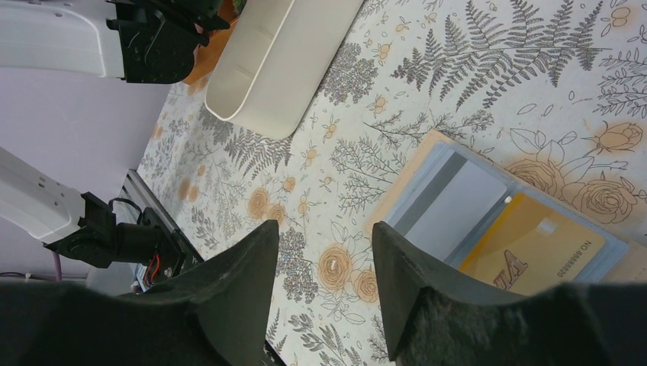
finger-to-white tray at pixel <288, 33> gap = 0.248 m
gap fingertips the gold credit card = 0.136 m
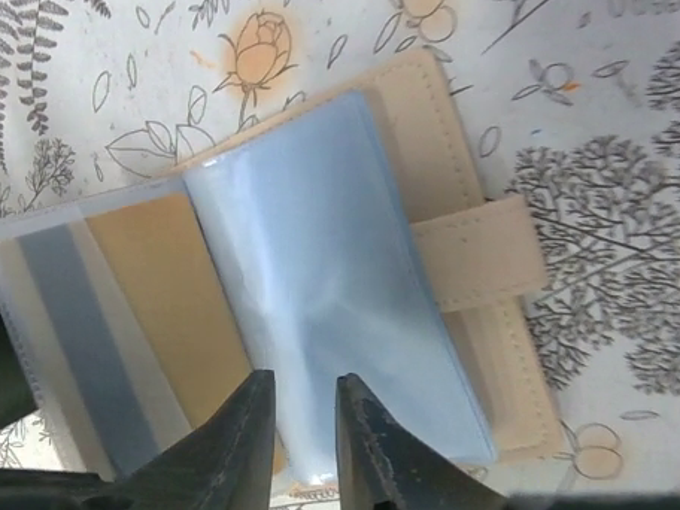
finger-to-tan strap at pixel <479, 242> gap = 0.055 m
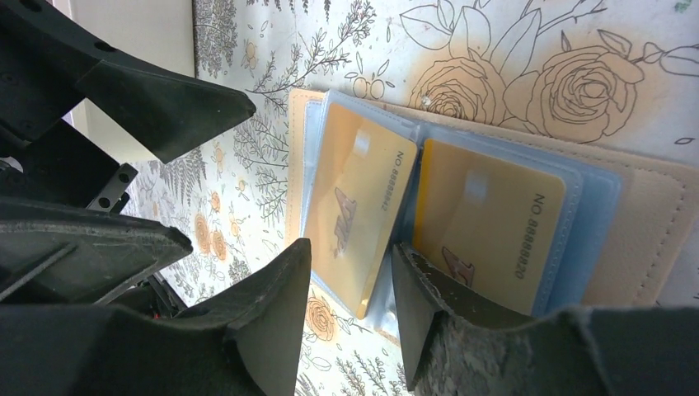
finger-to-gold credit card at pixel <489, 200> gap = 0.062 m
